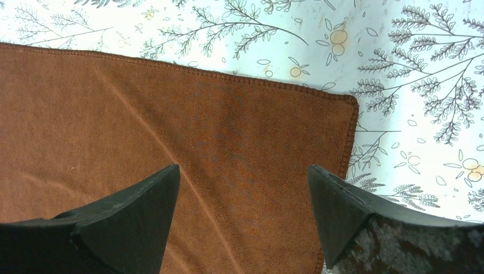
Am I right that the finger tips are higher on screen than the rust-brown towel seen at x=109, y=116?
no
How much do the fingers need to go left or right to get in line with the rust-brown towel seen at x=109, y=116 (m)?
left: 0.141
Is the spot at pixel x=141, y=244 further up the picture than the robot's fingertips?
no
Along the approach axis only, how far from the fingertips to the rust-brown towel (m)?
0.101
